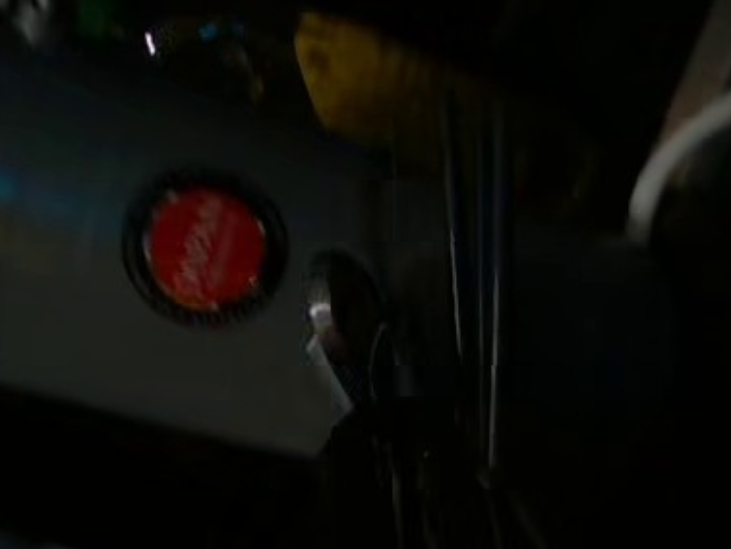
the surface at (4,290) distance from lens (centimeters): 23.5
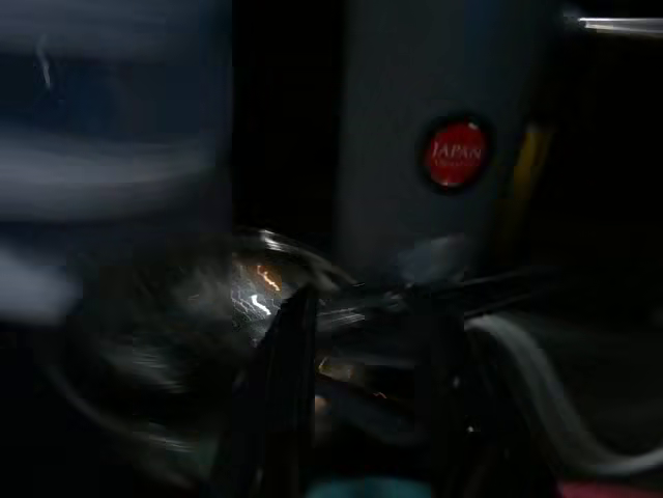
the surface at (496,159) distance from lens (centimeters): 25.7
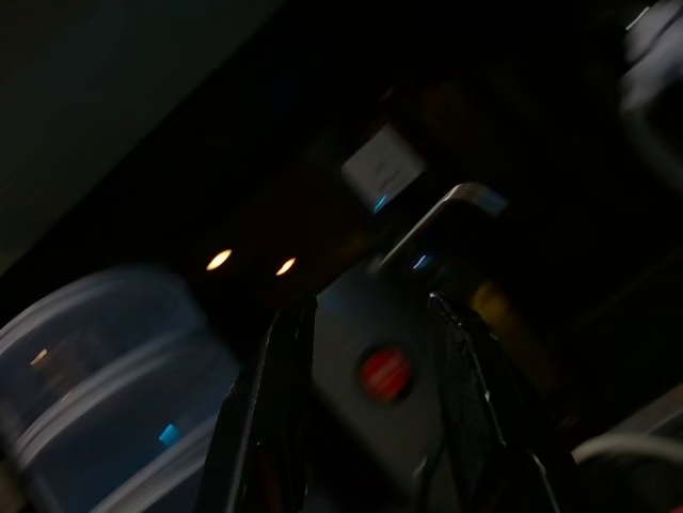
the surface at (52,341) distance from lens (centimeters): 45.4
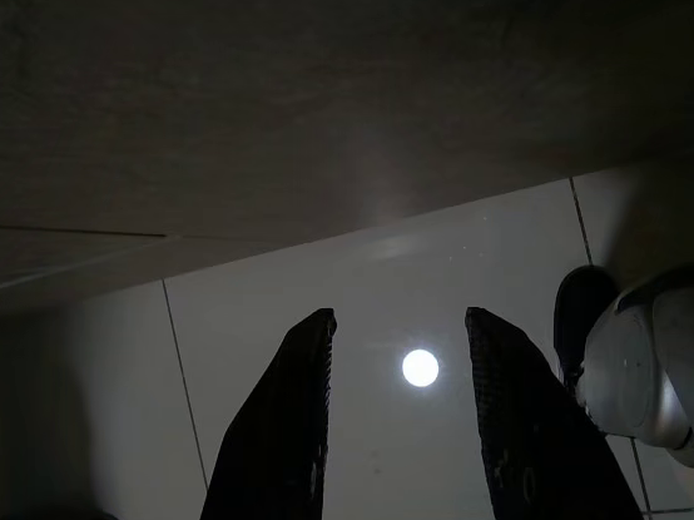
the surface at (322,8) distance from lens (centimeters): 11.9
